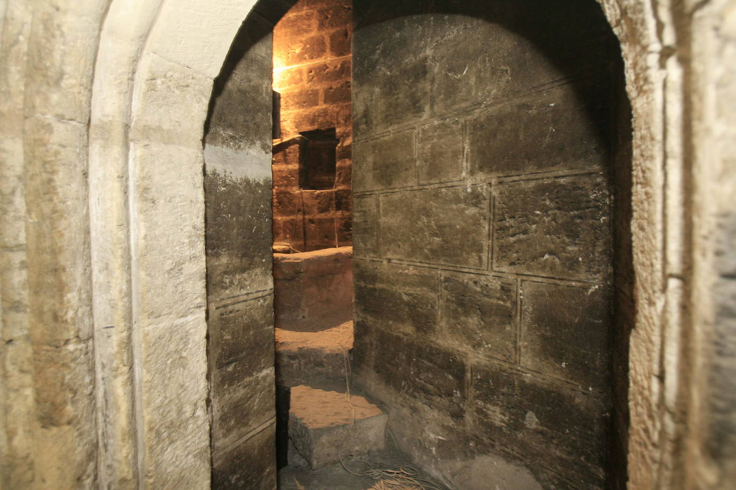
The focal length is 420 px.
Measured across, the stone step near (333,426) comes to 0.47 m.
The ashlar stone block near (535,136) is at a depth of 1.48 m.
